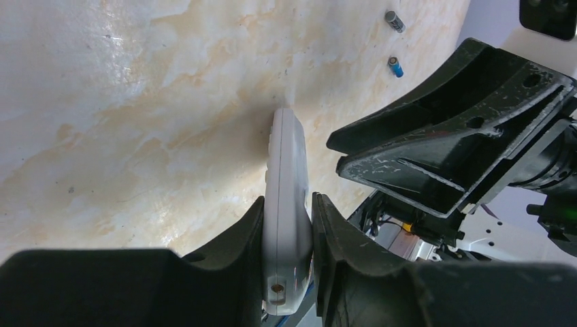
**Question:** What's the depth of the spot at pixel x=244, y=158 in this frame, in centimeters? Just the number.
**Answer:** 20.7

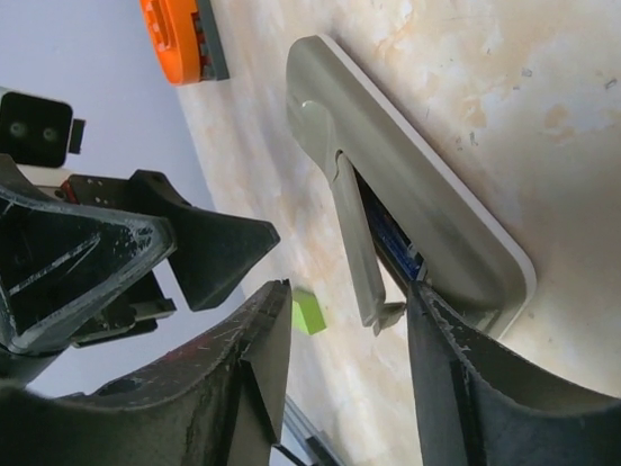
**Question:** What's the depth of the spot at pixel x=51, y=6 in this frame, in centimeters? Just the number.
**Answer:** 62.6

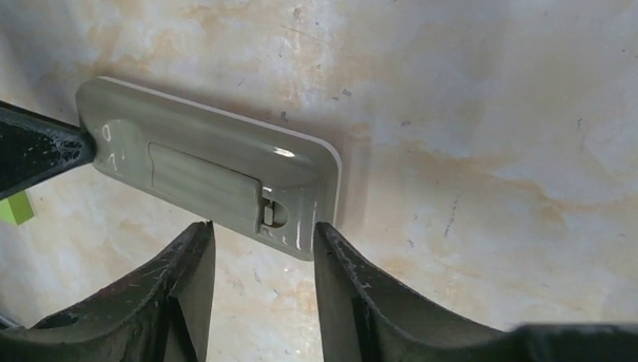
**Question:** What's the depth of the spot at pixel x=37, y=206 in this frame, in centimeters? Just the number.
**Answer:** 29.5

